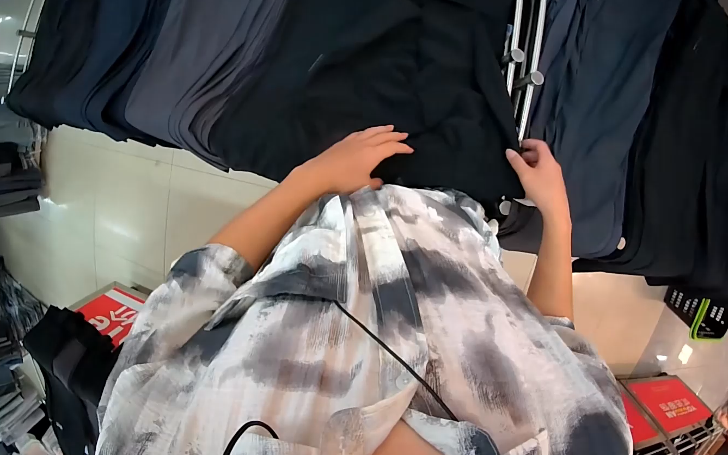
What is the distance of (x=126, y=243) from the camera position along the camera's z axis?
1.568m

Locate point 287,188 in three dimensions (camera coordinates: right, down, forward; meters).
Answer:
(-0.096, -0.048, 0.408)

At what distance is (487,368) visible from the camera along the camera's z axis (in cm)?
20.2

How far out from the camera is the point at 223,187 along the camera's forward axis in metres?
1.485

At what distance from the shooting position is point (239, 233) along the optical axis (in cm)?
38.6

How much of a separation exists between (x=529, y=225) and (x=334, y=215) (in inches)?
14.81

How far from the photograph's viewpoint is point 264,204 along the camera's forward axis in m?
0.397

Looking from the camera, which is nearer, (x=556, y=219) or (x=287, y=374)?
(x=287, y=374)

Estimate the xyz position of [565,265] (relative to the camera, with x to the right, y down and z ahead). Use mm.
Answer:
(284, 57, 409)

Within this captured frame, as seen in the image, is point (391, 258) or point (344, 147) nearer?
point (391, 258)

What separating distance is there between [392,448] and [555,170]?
441 mm

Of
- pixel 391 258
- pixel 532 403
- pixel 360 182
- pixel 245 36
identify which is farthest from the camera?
pixel 245 36

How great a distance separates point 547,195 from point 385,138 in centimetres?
25.2

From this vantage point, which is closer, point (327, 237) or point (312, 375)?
point (312, 375)

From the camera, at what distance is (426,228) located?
14.37 inches

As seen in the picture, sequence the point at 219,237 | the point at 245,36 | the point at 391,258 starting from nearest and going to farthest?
the point at 391,258 → the point at 219,237 → the point at 245,36

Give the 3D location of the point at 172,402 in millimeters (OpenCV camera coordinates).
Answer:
(-131, 123, 179)

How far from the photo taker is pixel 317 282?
26.1cm

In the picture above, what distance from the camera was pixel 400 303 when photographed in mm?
245

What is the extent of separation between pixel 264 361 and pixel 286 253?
0.481 feet

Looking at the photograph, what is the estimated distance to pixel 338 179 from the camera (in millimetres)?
435

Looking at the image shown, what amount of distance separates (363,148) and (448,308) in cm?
28.3

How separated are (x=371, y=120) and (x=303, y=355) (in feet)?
1.330
